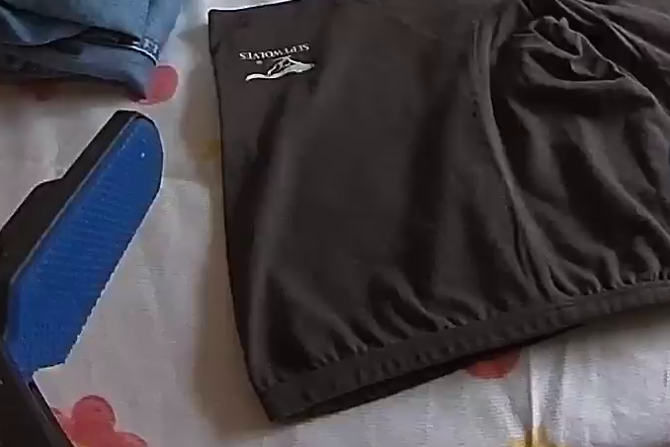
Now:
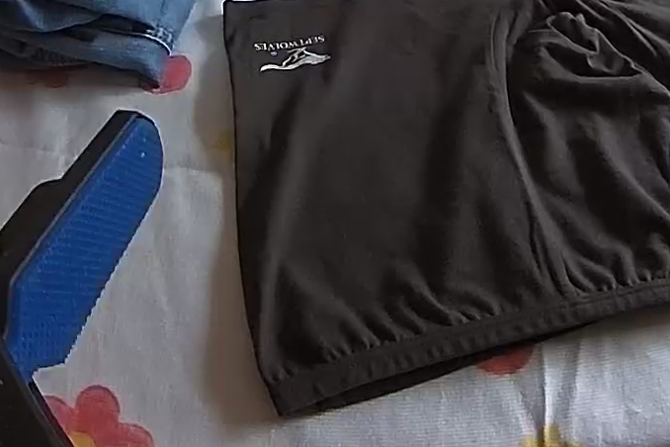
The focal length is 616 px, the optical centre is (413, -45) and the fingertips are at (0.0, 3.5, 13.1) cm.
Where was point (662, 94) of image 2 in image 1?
[646, 96]
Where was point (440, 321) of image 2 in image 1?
[426, 327]
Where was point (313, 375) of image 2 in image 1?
[302, 381]
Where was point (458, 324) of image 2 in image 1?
[444, 330]
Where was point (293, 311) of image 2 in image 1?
[281, 318]
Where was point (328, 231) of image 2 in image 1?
[314, 238]
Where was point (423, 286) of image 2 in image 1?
[409, 292]
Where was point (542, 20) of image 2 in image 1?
[525, 24]
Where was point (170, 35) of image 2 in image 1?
[156, 45]
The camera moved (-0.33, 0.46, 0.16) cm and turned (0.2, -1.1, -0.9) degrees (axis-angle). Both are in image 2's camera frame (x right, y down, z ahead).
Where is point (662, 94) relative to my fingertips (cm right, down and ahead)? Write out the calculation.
In image 1: (646, 96)
Lens distortion: too large to triangulate
Depth by eye ≈ 29.5 cm
Right of the camera ≈ 12.9 cm
Down from the camera ≈ 7.2 cm
Offset = (right, down, depth) - fingertips = (12.9, 7.2, 29.5) - (0.0, 3.5, 13.1) = (12.9, 3.7, 16.4) cm
Between the fingers? no
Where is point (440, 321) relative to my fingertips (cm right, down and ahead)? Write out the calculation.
In image 1: (426, 327)
Lens distortion: too large to triangulate
Depth by eye ≈ 19.6 cm
Right of the camera ≈ 1.0 cm
Down from the camera ≈ 13.4 cm
Offset = (right, down, depth) - fingertips = (1.0, 13.4, 19.6) - (0.0, 3.5, 13.1) = (1.0, 9.9, 6.5) cm
Between the fingers? no
